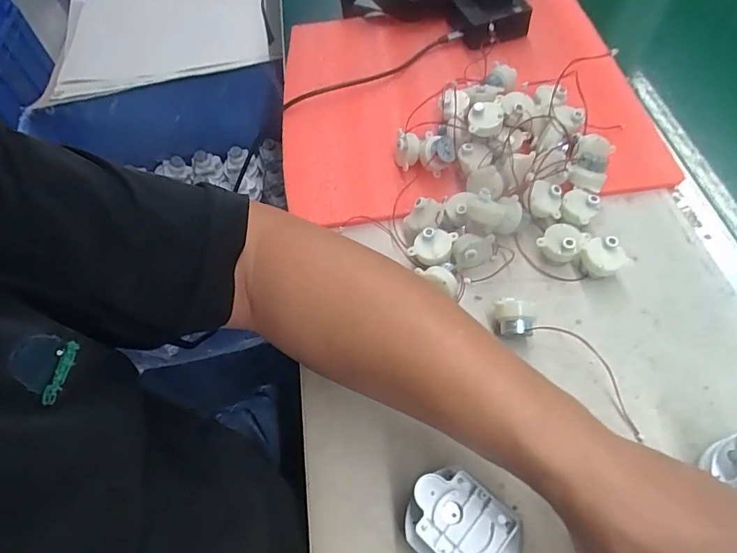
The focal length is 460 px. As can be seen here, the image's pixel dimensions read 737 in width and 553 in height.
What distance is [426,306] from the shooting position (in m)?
0.256

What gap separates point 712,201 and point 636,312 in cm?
15.5

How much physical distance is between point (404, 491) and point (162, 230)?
0.746ft

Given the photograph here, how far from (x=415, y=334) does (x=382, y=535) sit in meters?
0.151

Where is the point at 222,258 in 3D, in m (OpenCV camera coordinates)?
(-0.081, -0.010, 0.255)

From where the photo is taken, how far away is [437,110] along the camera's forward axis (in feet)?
1.553

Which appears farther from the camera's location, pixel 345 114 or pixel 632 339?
pixel 345 114

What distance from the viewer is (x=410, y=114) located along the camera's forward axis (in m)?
0.486

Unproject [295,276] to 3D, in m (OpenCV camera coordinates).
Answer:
(-0.044, 0.000, 0.279)

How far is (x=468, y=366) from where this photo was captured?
0.237 metres

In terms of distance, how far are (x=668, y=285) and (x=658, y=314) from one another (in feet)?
0.103

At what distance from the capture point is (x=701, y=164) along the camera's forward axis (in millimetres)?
463

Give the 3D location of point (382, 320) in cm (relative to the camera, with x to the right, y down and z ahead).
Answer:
(0.8, 2.4, 25.6)

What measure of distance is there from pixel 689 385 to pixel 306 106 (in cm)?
44.2

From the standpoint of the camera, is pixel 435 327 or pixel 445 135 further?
pixel 445 135

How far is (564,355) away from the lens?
35.8cm

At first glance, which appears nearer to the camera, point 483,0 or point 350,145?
point 350,145

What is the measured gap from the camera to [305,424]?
332mm

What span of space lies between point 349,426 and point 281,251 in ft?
0.450

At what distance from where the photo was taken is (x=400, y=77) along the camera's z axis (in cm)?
53.3

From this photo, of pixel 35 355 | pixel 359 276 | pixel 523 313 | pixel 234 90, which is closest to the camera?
pixel 35 355

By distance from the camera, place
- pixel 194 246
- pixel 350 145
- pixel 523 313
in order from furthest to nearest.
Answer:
1. pixel 350 145
2. pixel 523 313
3. pixel 194 246

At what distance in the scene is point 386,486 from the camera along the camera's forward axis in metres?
0.316
